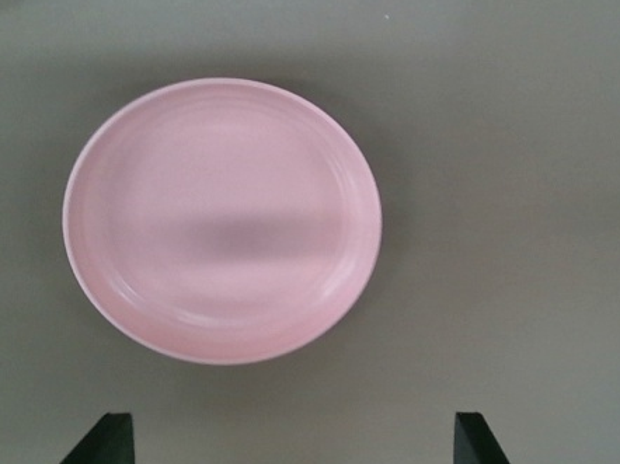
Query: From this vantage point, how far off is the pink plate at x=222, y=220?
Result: I'd estimate 0.368 m.
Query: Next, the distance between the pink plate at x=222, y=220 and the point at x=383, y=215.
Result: Roughly 0.112 m.
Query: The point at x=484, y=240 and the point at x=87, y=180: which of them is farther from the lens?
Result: Probably the point at x=484, y=240.
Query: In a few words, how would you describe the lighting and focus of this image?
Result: Dim, soft lighting; slightly blurry
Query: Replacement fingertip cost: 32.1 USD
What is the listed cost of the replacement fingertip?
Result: 32.1 USD
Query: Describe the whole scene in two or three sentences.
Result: A round, shallow pink dish sits on a plain grey surface, left of centre. Two dark gripper fingertips poke into view along the bottom edge, and the rest of the surface is essentially bare.
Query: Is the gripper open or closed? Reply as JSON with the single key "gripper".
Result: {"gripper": "open"}
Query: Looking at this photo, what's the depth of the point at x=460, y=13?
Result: Depth: 0.332 m.
